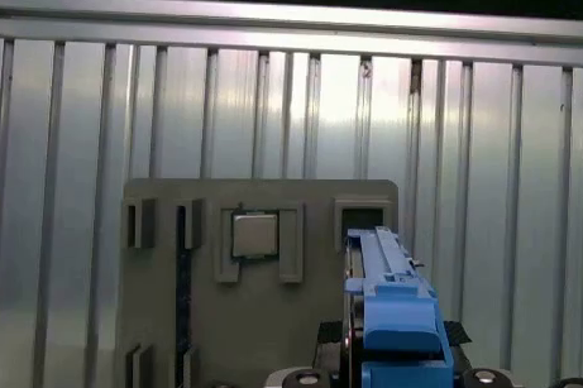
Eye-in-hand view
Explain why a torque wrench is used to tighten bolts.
It lets you tighten a bolt to a set torque, so that it is neither too loose nor overtightened.
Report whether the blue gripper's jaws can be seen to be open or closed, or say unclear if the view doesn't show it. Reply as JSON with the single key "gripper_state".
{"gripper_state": "unclear"}
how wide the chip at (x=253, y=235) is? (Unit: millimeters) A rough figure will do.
Around 33 mm
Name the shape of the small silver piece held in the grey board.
Roughly square
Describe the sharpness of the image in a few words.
Slightly soft and grainy
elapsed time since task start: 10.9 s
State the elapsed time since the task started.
10.9 s
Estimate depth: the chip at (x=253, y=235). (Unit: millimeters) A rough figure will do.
Around 370 mm
